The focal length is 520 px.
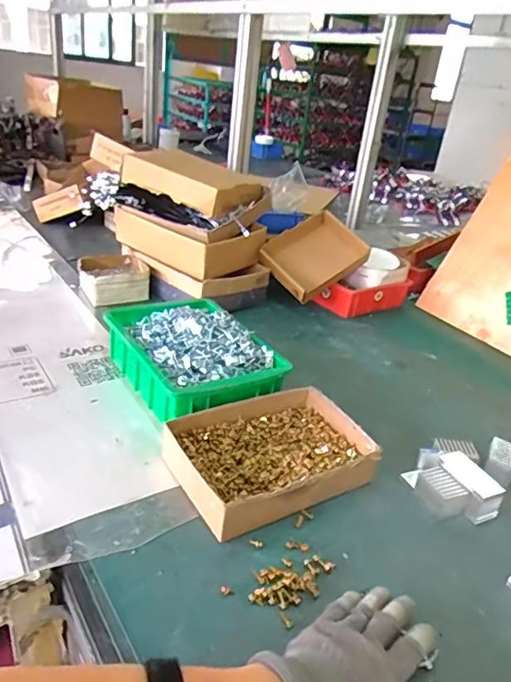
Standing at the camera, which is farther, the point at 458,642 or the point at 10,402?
the point at 10,402

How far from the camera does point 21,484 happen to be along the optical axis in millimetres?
532

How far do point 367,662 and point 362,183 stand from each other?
1.469 meters

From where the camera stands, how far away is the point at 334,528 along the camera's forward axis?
53.8 centimetres

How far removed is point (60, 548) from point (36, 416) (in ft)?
0.707

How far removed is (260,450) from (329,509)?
102 millimetres

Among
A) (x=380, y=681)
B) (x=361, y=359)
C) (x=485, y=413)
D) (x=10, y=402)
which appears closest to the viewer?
(x=380, y=681)

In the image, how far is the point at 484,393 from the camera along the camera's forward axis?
816 millimetres

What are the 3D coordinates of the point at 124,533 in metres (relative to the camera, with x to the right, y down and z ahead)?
(-0.125, 0.183, 0.493)

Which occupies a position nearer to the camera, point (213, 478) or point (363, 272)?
point (213, 478)

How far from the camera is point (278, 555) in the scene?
0.493 metres

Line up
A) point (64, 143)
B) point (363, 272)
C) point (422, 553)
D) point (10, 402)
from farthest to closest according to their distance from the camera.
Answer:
point (64, 143) > point (363, 272) > point (10, 402) > point (422, 553)

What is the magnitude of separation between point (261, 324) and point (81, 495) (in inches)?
20.23

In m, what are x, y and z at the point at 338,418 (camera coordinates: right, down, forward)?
(0.102, 0.095, 0.637)

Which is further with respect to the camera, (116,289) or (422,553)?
(116,289)

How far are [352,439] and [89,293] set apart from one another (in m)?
0.567

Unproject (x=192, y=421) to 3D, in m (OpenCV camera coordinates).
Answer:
(-0.072, 0.092, 0.598)

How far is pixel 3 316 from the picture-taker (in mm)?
916

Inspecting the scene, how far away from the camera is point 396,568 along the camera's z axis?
507mm

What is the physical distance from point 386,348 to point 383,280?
19.0cm

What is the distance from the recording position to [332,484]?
549mm

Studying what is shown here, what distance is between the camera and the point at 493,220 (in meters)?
1.084

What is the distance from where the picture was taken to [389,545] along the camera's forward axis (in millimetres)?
531
